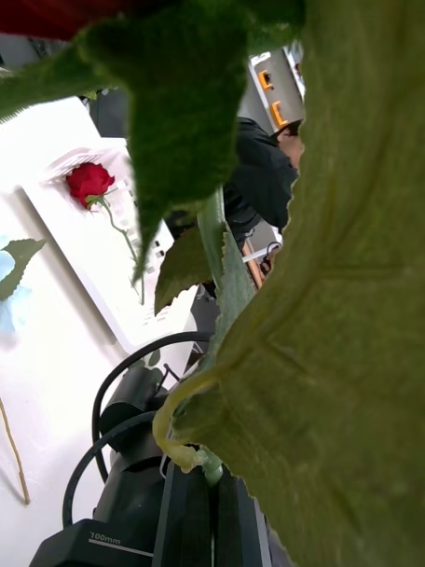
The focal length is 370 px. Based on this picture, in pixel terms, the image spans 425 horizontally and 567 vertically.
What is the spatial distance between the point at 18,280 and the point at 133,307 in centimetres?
37.2

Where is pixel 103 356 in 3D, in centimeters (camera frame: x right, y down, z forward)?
(-18.2, 12.3, 61.5)

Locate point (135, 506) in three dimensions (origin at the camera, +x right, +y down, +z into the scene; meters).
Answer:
(-0.037, 0.108, 0.175)

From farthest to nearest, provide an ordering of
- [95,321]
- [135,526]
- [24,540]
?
[95,321] > [24,540] > [135,526]

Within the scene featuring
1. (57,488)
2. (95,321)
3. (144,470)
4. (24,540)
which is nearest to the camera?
(144,470)

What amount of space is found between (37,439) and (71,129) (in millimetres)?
670

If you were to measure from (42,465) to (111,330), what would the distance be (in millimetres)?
272

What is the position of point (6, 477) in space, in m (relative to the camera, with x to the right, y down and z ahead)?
(-0.216, 0.204, 0.380)

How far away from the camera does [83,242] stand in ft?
2.268

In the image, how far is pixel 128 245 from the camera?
2.788 ft

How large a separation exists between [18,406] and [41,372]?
0.058 meters

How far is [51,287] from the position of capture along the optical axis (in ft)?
1.835

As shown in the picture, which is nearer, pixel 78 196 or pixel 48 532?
pixel 48 532

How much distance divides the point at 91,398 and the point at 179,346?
36.6 cm

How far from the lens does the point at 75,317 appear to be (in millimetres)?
583

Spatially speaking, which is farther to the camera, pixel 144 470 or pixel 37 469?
pixel 37 469

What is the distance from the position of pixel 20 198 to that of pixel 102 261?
0.201 meters

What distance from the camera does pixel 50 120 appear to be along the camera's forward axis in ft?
2.463

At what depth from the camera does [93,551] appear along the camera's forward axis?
141mm

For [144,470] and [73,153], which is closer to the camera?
[144,470]

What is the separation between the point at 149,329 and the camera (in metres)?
0.700

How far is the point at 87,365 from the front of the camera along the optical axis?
566 millimetres

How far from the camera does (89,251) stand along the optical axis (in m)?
0.702
